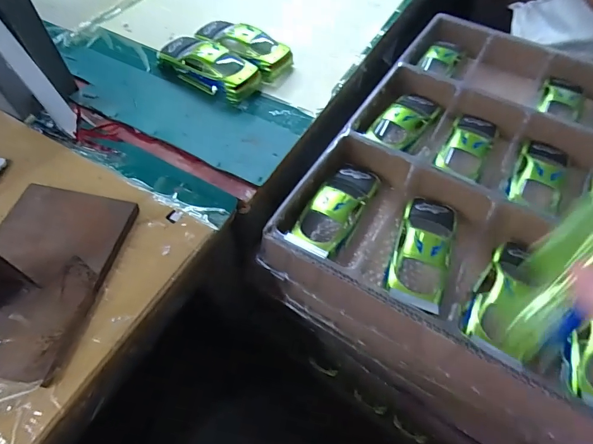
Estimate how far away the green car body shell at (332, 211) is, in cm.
36.3
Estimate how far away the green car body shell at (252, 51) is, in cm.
45.0
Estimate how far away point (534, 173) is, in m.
0.384
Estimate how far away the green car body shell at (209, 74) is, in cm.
42.8
